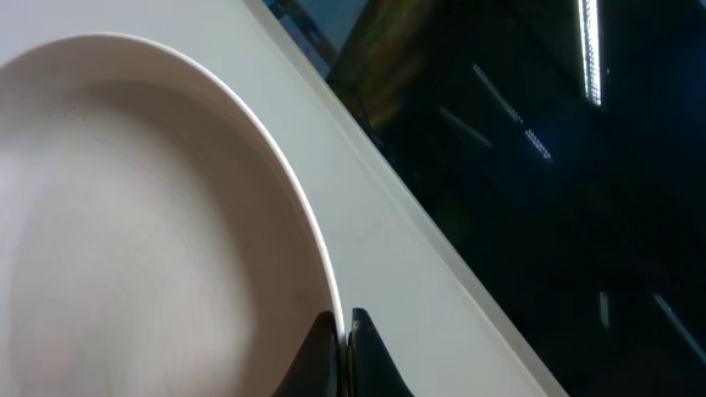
Input: Estimate the camera's range to point x=685, y=279. In centimeters, please. Roughly is fine.
Output: approximately 109 cm
Input: Looking at this photo, what's the depth of point x=165, y=112 in centimeters? Roughly is fine.
Output: approximately 13 cm
Input: Compare point x=264, y=70 with point x=505, y=204: which one is closer to the camera?
Output: point x=264, y=70
Input: Find the distance between point x=505, y=204 and point x=700, y=116. In centimeters, please. Roughly is fine.
Output: approximately 54 cm
Input: Check: point x=700, y=116 nearer than 200 cm to camera? Write 1 for yes and 0 for no.
Output: 1
